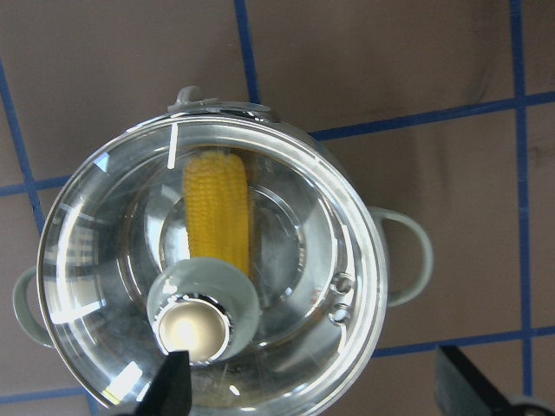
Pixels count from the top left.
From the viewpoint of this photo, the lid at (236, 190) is two hundred ninety-four millimetres away.
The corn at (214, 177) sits one hundred sixty-five millimetres from the gripper's fingertips.
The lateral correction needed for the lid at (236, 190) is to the left.
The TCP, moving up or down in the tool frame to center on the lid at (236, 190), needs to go fifty-nine millimetres up.
